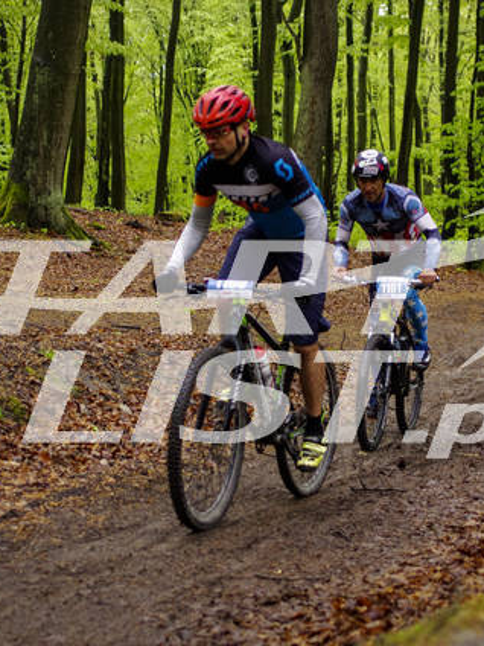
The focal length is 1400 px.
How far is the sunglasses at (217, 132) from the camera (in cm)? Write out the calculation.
Edges: (200, 134), (235, 127)
Real size ~ 14.1 cm
Apparent size = sqrt((235 - 200)**2 + (134 - 127)**2) = 36 px
Depth = focal length * real size / apparent size = 1400 * 14.1 / 36 = 548.3 cm
